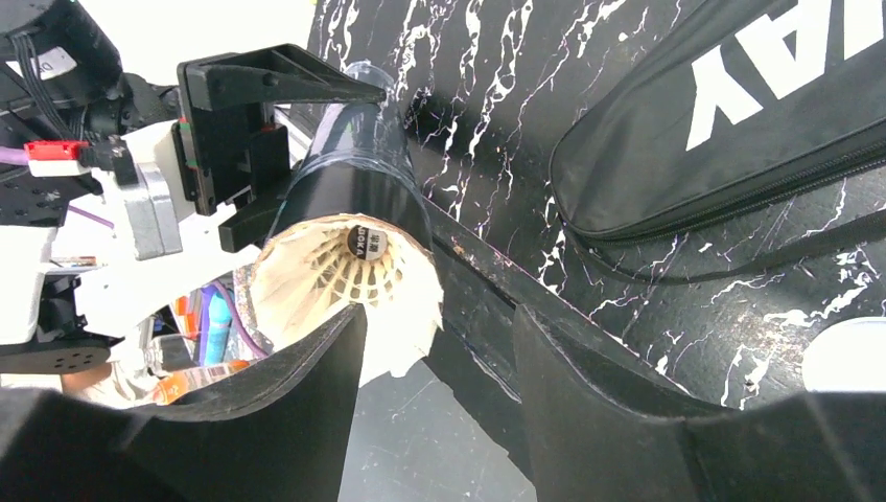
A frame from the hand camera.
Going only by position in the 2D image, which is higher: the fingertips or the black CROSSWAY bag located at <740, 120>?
The black CROSSWAY bag located at <740, 120> is higher in the 2D image.

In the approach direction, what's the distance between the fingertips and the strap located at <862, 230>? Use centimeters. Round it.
Something like 8 cm.

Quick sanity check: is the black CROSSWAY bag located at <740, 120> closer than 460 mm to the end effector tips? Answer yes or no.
Yes.

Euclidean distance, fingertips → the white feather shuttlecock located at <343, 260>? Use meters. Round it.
Approximately 0.04 m.

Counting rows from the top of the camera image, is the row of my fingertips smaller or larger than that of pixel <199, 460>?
The row number is smaller for the fingertips.

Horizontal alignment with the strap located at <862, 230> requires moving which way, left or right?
Right, I think.

